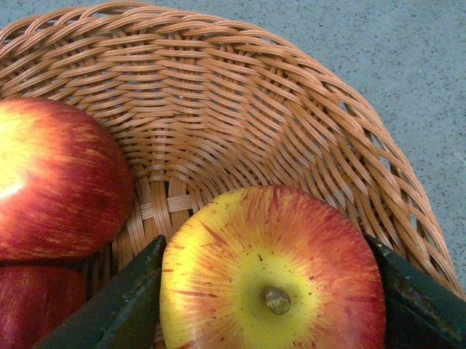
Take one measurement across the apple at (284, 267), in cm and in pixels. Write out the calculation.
True size ≈ 5.9 cm
Endpoints: (162, 267), (378, 267)
Apparent size = 378 - 162 = 216 px
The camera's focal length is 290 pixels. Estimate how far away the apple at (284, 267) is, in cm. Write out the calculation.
Depth = focal length * true size / apparent size = 290 * 5.9 / 216 = 7.9 cm
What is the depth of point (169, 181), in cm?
17.1
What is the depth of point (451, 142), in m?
0.205
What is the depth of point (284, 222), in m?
0.079
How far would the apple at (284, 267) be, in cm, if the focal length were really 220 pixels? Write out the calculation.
Depth = focal length * true size / apparent size = 220 * 5.9 / 216 = 6.0 cm
